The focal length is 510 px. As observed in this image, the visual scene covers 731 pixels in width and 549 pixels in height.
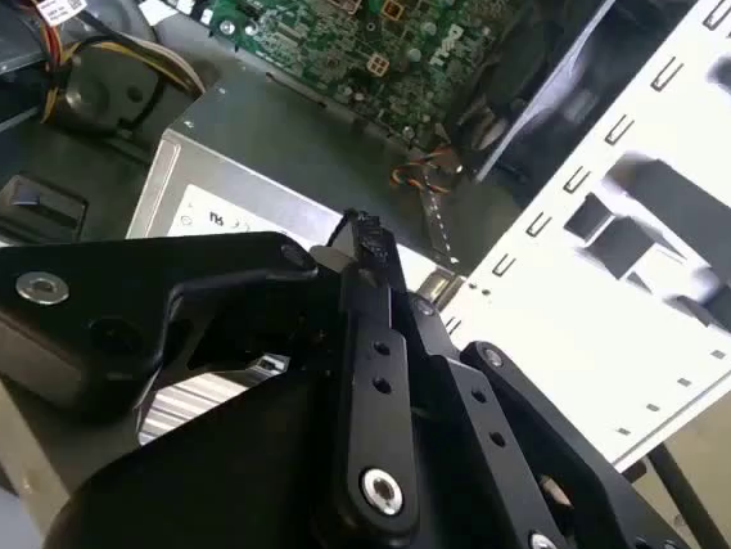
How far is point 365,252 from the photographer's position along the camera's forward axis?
0.138m

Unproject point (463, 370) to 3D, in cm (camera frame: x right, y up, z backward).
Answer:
(1.9, -1.8, -9.8)

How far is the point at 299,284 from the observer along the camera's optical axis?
106 millimetres

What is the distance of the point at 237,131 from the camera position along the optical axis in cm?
23.1

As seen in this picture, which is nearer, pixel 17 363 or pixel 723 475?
pixel 17 363

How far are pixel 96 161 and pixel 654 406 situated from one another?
542mm

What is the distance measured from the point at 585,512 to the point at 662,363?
463mm

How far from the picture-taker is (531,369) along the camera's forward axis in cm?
47.8

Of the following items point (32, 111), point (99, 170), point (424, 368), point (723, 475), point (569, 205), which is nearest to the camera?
point (424, 368)

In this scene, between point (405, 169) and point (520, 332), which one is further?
point (520, 332)

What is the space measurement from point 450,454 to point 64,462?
0.056m

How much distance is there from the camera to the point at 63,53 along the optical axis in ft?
0.941

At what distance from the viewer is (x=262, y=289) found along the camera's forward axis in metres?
0.099

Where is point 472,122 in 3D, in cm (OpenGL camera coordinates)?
(5.2, 7.4, -24.8)

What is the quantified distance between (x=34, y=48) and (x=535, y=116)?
266 mm

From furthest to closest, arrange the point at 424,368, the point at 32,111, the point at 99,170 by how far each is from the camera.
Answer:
the point at 99,170, the point at 32,111, the point at 424,368

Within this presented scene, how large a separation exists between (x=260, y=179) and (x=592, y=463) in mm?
162

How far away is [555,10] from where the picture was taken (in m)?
0.218

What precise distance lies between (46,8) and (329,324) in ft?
0.945

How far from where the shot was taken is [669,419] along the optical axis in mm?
522

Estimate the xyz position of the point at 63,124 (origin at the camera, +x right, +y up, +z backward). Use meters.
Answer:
(-0.209, 0.104, -0.339)

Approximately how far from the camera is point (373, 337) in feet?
0.309

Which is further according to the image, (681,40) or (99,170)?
(99,170)
